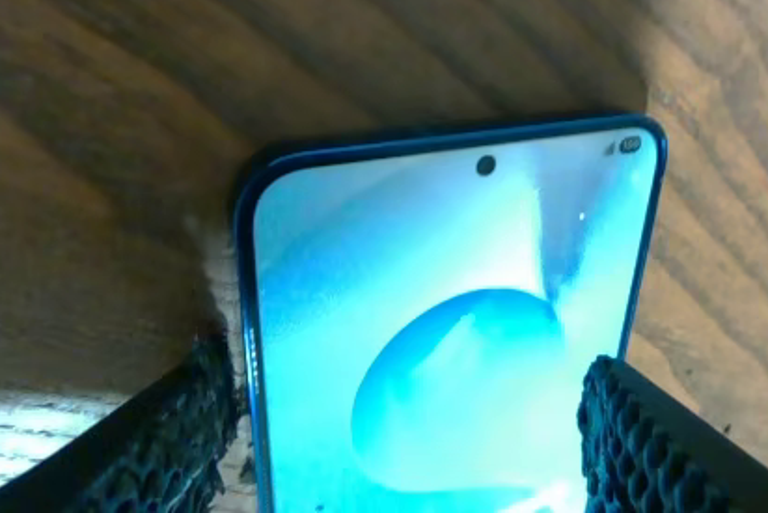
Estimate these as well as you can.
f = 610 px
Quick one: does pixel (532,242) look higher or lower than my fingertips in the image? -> Higher.
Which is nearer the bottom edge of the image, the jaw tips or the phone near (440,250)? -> The jaw tips.
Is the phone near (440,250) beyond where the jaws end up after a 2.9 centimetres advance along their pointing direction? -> Nope.
